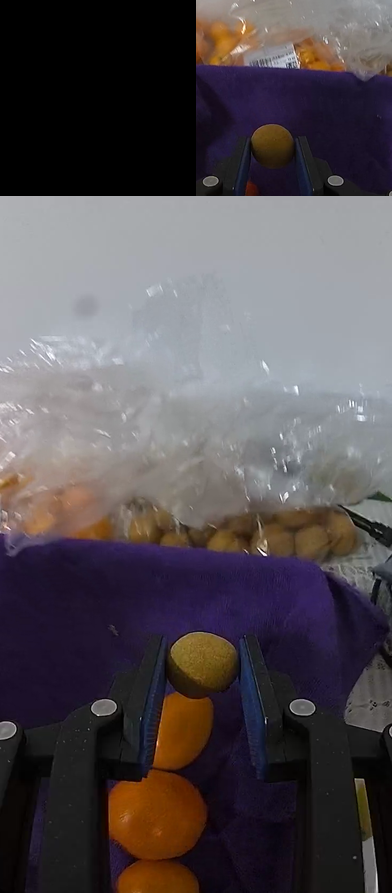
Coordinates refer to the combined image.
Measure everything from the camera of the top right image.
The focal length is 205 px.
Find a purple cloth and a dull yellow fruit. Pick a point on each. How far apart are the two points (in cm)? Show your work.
Purple cloth: at (308, 99), depth ~ 21.7 cm
Dull yellow fruit: at (272, 146), depth ~ 11.2 cm
Offset across the image ~ 4.5 cm
Depth offset = 21.7 - 11.2 = 10.5 cm
Distance = sqrt(offset across the image**2 + depth offset**2) = sqrt(4.5**2 + 10.5**2) = 11.4 cm
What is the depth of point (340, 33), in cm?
23.1
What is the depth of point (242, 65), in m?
0.21
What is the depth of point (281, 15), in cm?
20.7
